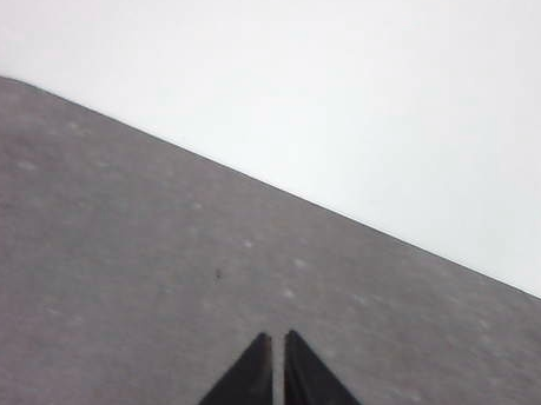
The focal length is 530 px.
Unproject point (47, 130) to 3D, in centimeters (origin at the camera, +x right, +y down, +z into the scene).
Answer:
(-25.6, -8.3, 62.7)

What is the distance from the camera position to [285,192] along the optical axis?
78.1cm

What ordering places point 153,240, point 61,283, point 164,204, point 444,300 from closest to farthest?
point 61,283 < point 153,240 < point 164,204 < point 444,300

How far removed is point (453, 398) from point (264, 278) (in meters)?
0.215

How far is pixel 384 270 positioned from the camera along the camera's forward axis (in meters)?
0.700

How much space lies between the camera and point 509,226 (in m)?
0.811

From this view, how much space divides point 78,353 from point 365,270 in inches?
15.73

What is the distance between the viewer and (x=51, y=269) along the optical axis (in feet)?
1.381

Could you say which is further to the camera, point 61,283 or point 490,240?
point 490,240

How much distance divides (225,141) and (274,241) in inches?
7.44

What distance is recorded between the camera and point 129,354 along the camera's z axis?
0.377m

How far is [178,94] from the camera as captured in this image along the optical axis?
719 mm

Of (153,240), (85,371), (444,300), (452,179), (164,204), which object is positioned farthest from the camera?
(452,179)

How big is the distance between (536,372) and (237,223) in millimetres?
398

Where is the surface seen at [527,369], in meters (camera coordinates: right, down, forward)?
(0.306, 0.199, 0.630)

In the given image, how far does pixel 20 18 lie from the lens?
0.675 meters

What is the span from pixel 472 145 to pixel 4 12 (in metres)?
0.633

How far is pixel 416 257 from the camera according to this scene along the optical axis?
788 millimetres

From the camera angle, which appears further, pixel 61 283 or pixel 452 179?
pixel 452 179

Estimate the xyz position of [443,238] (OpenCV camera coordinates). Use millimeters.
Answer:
(266, 55, 818)

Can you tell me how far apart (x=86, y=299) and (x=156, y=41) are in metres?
0.396

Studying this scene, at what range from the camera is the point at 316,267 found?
0.619 meters

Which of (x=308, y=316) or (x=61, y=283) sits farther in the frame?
(x=308, y=316)
